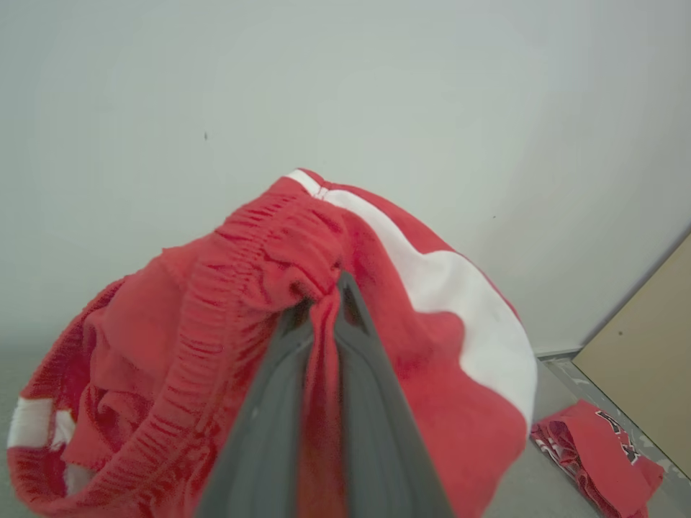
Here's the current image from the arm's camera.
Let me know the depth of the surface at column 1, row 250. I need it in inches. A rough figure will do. 15 in
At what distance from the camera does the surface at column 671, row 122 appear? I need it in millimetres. 790 mm
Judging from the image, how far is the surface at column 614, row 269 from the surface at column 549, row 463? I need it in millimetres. 779 mm
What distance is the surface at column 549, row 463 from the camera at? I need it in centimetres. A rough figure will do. 50 cm
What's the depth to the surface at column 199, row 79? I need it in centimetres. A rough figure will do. 39 cm
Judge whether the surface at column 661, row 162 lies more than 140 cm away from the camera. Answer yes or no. no
